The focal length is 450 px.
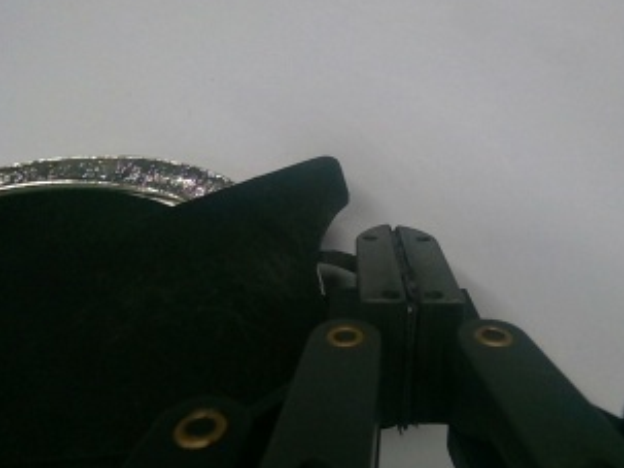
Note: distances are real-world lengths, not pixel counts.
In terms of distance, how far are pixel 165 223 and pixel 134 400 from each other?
1.49 inches

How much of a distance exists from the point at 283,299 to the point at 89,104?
11.7 centimetres

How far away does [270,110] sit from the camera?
0.512 ft

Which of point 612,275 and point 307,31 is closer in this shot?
point 612,275

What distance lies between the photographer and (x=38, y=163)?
0.128 metres

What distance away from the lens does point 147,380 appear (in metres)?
0.092

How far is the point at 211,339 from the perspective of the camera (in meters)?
0.094

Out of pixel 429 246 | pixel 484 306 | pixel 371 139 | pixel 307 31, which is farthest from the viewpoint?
pixel 307 31

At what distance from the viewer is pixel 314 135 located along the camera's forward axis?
14.9 centimetres

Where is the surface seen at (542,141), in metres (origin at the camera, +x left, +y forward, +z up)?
(-0.076, 0.140, 0.030)

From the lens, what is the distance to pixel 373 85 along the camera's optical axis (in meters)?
0.157

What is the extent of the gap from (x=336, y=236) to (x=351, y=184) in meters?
0.024

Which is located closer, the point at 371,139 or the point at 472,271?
the point at 472,271

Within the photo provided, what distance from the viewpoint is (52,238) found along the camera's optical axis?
0.363 feet

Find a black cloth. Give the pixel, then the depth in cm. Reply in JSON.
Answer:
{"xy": [104, 330], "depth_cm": 9.8}

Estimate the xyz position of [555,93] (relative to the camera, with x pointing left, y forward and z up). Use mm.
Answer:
(-85, 149, 49)

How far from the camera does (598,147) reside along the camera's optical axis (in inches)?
5.40

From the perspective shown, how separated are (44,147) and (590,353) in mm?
178
